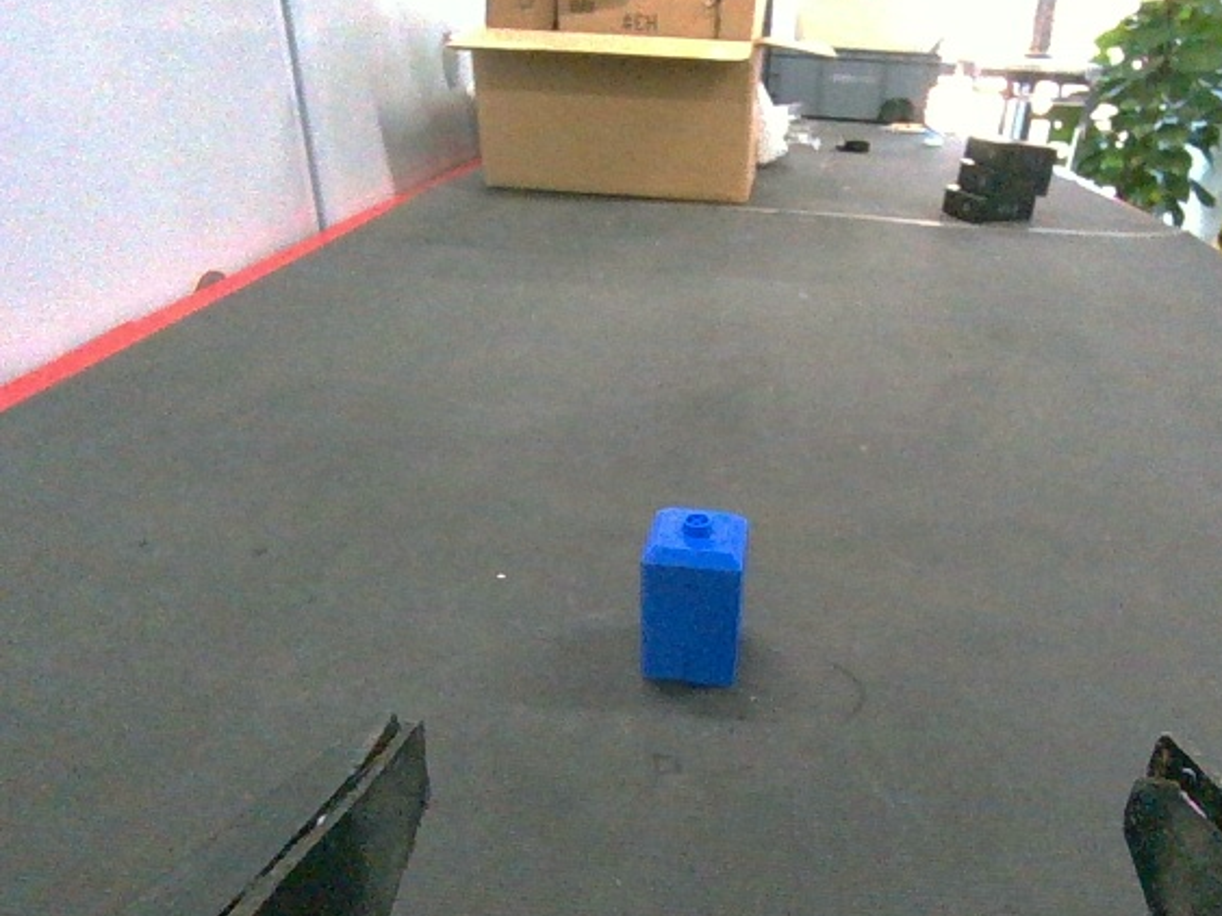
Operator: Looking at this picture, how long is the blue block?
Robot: close to 8.3cm
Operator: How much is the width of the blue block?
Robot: It's about 4.5cm across.
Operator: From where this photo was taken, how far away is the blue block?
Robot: About 39.3cm from the camera.
